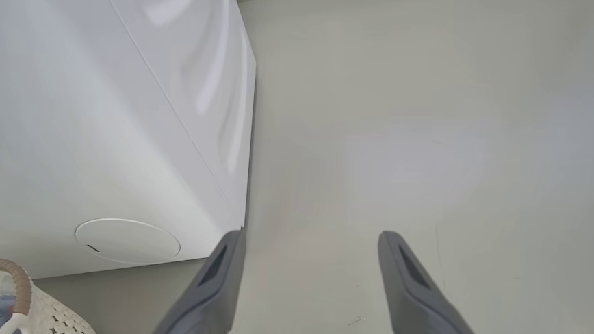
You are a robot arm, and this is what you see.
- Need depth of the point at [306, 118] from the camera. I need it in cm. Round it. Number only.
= 54
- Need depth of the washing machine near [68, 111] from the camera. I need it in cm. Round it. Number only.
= 22
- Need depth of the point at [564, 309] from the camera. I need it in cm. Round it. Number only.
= 29
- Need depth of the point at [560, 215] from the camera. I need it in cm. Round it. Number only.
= 35
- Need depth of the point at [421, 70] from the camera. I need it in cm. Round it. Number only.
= 55
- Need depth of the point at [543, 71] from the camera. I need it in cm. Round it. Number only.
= 49
